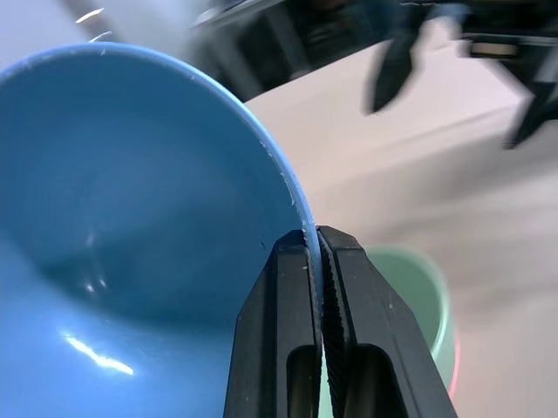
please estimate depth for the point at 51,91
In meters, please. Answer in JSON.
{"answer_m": 0.100}
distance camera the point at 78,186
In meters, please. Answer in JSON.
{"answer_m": 0.129}
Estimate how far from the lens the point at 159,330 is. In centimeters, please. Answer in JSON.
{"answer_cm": 13.8}
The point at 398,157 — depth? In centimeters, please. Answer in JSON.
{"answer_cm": 38.2}
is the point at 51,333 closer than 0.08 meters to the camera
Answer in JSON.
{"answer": false}
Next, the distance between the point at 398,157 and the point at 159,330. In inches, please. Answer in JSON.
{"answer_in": 12.6}
